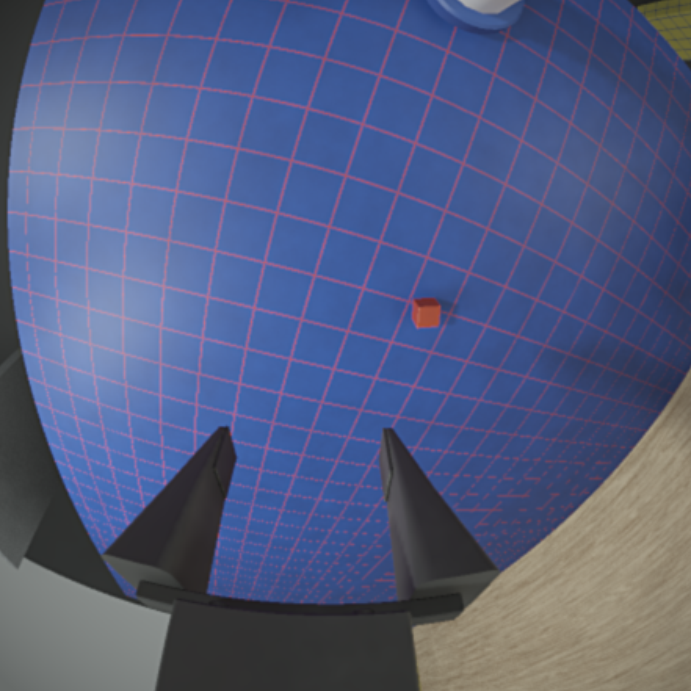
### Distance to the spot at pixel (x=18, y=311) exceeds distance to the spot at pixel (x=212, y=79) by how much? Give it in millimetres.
81

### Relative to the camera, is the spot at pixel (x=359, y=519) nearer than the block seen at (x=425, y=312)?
No.

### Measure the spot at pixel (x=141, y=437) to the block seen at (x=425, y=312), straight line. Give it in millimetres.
389

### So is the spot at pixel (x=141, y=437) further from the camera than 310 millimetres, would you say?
Yes.

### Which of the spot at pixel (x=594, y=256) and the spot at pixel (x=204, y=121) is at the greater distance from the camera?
spot at pixel (x=594, y=256)

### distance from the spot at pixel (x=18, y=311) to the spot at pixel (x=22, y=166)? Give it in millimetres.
178

